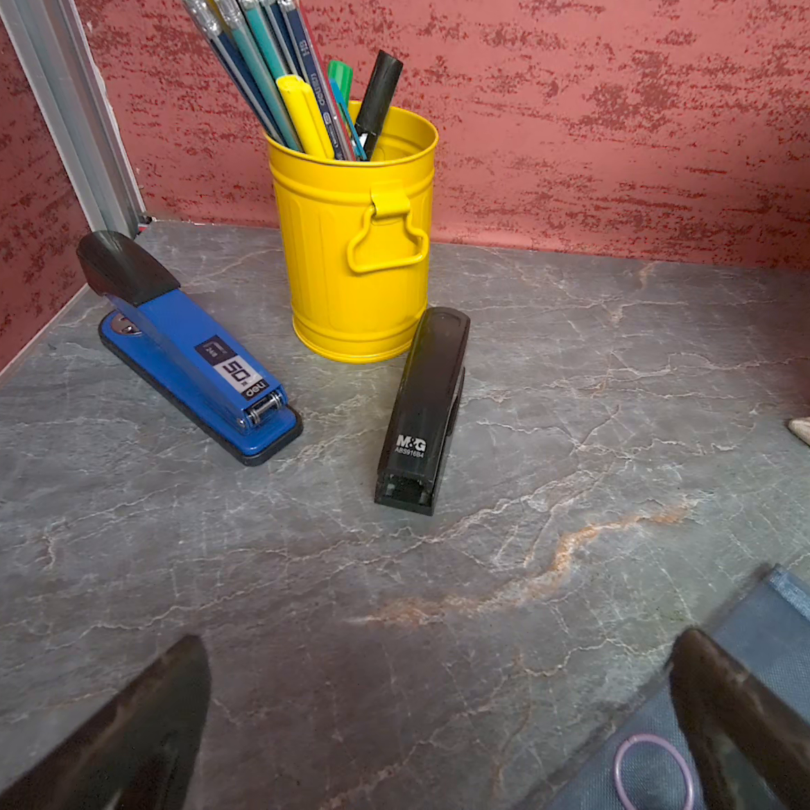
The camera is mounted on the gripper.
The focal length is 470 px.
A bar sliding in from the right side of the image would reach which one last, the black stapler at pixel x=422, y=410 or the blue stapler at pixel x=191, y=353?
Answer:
The blue stapler
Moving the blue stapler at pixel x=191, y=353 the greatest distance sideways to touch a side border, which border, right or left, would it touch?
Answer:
Right
